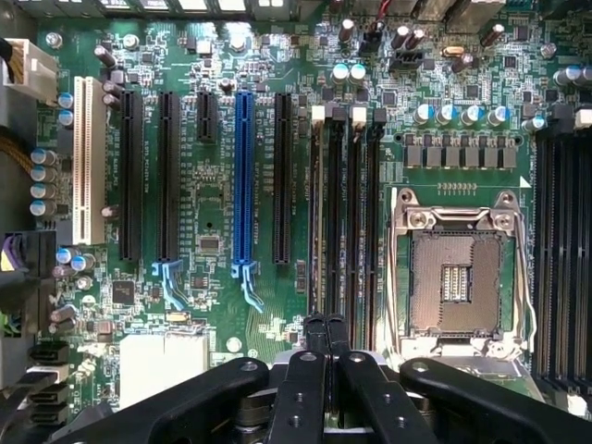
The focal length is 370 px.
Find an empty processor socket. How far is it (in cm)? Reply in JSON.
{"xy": [456, 278], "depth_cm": 19.8}
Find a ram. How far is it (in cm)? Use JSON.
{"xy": [319, 213], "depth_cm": 19.6}
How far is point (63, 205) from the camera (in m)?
0.198
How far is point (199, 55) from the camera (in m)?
0.198
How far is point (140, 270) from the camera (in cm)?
19.9
